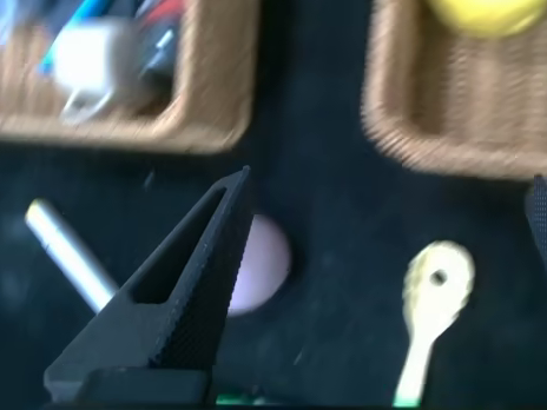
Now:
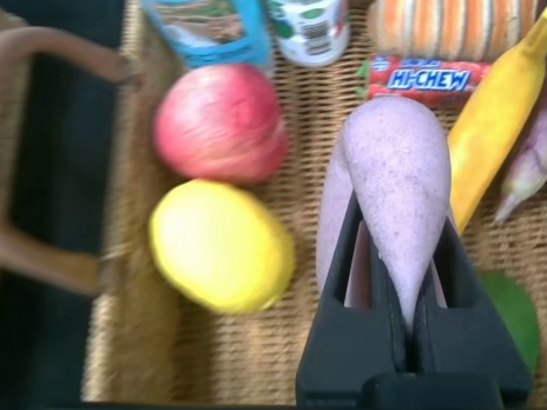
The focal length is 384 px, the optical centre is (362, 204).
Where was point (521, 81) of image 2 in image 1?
out of view
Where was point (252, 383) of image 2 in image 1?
[479, 118]
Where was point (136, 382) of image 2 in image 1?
[398, 74]
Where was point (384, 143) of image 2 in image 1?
out of view
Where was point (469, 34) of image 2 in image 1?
out of view
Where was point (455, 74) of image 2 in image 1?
out of view
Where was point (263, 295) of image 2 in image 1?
[529, 3]
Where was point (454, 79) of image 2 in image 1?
out of view
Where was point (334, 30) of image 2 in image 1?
out of view
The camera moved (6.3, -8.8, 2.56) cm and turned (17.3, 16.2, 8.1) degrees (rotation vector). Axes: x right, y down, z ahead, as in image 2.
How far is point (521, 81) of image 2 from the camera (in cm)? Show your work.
Match in image 1: out of view, so can't triangulate
Estimated depth ≈ 20.7 cm
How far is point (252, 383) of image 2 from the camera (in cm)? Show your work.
Match in image 1: (479, 118)
Lens distortion: small
Corrected for the turn = (479, 118) rotated by (-17.3, -16.2, -8.1) degrees = (361, 230)
Shift in y = 230 - 383 = -153 px
Pixels from centre = 230 - 204 = 26 px
Depth = (focal length × move down - pixels from centre × move ahead) / shift = (384 × (-8.8) - 26 × 2.56) / (-153) = (-3379.2 - 66.56) / (-153) = -3445.76 / (-153) = 22.5 cm
